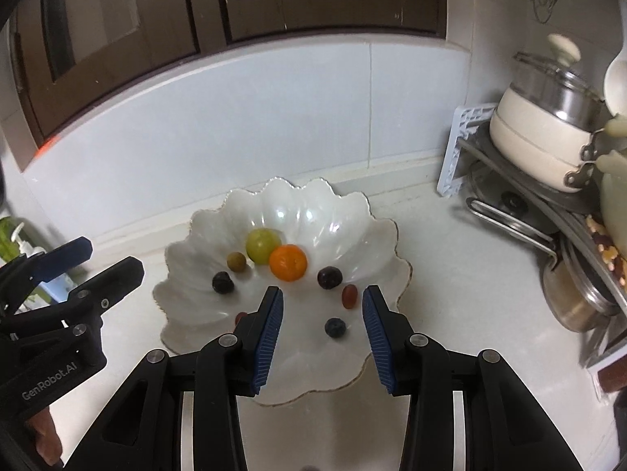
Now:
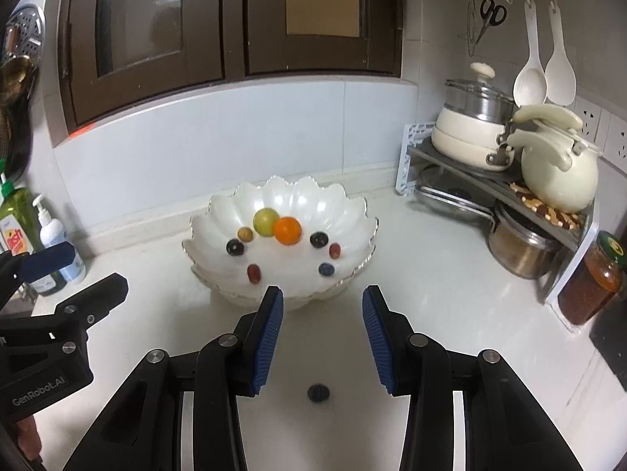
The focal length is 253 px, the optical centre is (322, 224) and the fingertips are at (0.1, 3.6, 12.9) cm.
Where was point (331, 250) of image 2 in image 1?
[345, 294]
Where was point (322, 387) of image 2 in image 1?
out of view
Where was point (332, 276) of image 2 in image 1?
[342, 337]
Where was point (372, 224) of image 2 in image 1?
[404, 267]
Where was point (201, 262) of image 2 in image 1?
[177, 311]
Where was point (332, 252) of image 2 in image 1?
[346, 297]
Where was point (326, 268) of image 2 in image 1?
[334, 329]
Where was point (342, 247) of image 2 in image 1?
[360, 292]
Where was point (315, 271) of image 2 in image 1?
[322, 327]
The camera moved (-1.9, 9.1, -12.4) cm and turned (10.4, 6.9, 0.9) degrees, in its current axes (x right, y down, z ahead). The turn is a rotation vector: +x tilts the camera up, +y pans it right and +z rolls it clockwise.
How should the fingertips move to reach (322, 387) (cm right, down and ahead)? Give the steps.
Match in image 1: out of view, so can't triangulate
Depth by eye ~ 22.2 cm
Right of the camera ~ 0.0 cm
Down from the camera ~ 16.8 cm
From the fingertips = (right, down, depth) - fingertips = (0.0, 16.8, 22.2) - (0.1, 3.6, 12.9) = (-0.1, 13.2, 9.3) cm
Would closing now pinch that exact spot? no
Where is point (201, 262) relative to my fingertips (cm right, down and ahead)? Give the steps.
Match in image 1: (177, 311)
Lens distortion: too large to triangulate
Depth by eye ~ 31.9 cm
Right of the camera ~ -16.9 cm
Down from the camera ~ 5.2 cm
From the fingertips = (right, down, depth) - fingertips = (-16.9, 5.2, 31.9) - (0.1, 3.6, 12.9) = (-17.0, 1.6, 19.0) cm
Would closing now pinch that exact spot? no
